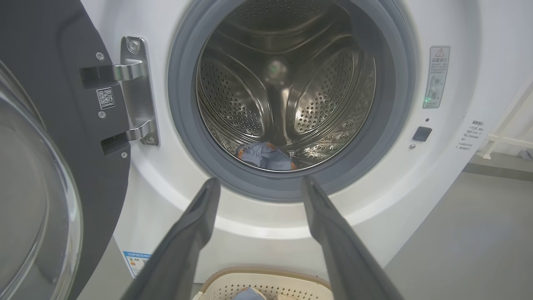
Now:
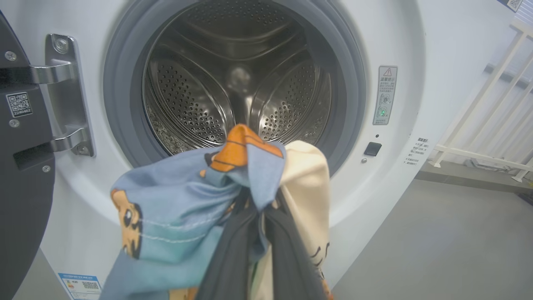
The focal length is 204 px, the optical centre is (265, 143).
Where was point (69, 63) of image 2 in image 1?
[140, 62]
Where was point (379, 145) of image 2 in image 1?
[430, 129]
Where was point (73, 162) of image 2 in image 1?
[141, 151]
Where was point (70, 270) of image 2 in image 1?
[133, 249]
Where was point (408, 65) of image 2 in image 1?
[462, 44]
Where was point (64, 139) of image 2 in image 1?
[137, 129]
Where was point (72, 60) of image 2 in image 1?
[143, 59]
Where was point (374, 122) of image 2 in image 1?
[424, 106]
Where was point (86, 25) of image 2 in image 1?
[154, 27]
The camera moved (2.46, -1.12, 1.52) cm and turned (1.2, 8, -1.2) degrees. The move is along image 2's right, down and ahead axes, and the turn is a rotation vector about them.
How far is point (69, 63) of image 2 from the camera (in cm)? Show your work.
In image 1: (140, 62)
Lens distortion: too large to triangulate
Depth ≈ 18.9 cm
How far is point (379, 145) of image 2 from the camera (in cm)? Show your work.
In image 1: (430, 129)
Lens distortion: small
With the camera's turn undone = (430, 129) rotated by (-1.2, -8, 1.2) degrees = (387, 137)
Parallax in x = 387 - 379 = 8 px, too small to triangulate
Depth ≈ 28.6 cm
